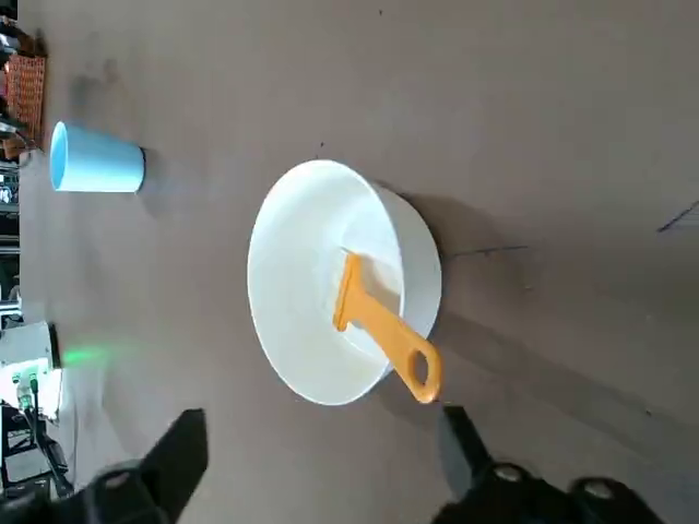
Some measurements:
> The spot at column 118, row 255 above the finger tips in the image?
yes
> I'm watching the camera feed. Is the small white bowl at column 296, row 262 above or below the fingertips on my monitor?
above
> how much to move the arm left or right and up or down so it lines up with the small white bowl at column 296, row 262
left by 0.024 metres; up by 0.044 metres
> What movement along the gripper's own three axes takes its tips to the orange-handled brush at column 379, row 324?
right by 0.020 metres; up by 0.026 metres; forward by 0.026 metres
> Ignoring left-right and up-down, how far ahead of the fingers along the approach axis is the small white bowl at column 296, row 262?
0.104 metres
